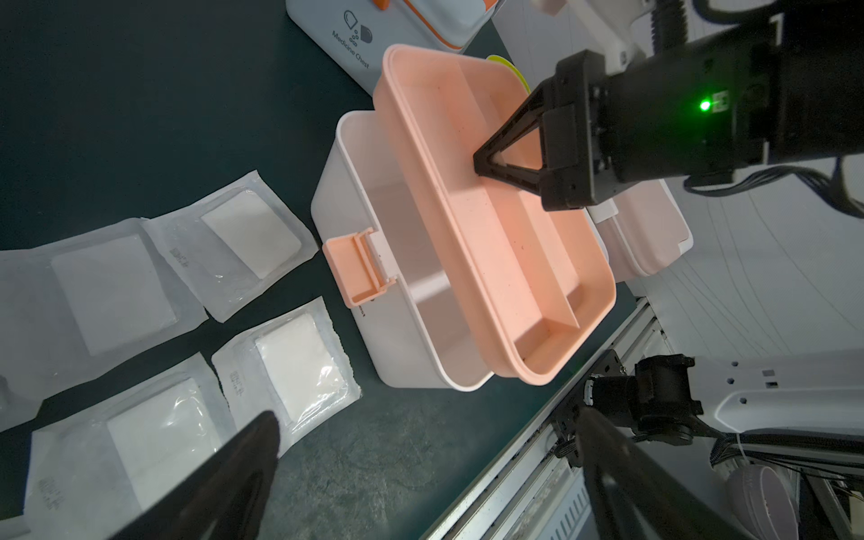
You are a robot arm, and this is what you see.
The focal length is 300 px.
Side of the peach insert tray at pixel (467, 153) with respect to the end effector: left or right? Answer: I'd say right.
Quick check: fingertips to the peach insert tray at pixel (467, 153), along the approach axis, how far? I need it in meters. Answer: 0.20 meters forward.
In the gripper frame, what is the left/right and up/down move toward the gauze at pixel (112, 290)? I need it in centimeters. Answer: It's 24 centimeters left and 3 centimeters down in the gripper's frame.
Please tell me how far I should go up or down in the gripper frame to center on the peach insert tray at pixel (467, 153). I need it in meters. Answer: It's 0.05 meters up.
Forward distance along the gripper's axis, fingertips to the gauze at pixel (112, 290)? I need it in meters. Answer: 0.13 meters forward.
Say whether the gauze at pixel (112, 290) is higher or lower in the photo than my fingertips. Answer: In the photo, the gauze at pixel (112, 290) appears higher than the fingertips.
